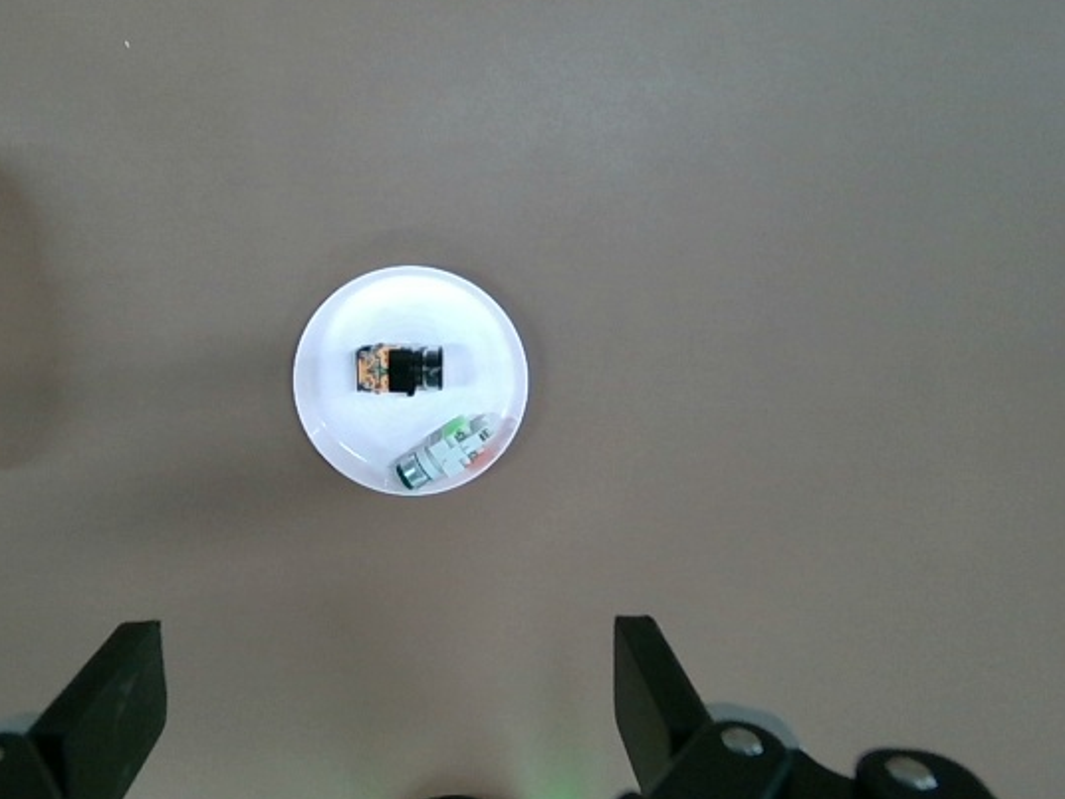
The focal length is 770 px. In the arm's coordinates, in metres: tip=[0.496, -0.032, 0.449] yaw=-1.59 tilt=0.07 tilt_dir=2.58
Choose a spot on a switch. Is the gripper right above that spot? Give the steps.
Switch: pixel (399, 365)
Going straight down, the gripper lands at: (439, 330)
Gap right in the picture ≈ -0.030 m
Gap up in the picture ≈ -0.023 m
Picture right, in the arm's axes = (cos(yaw), sin(yaw)) = (cos(-1.59), sin(-1.59)) = (-0.019, -1.000)
Picture up, in the arm's axes = (-sin(yaw), cos(yaw)) = (1.000, -0.019)
Move = gap right × picture right + gap up × picture up = -0.030 × (-0.019, -1.000) + (-0.023) × (1.000, -0.019) = (-0.022, 0.030) m
Goal = tip + move = (0.496, -0.032) + (-0.022, 0.030) = (0.474, -0.002) m
Length of the move = √((-0.022)² + 0.030²) = 0.037 m
Lined up (within 0.02 m)? 0.037 ≥ 0.02, so no
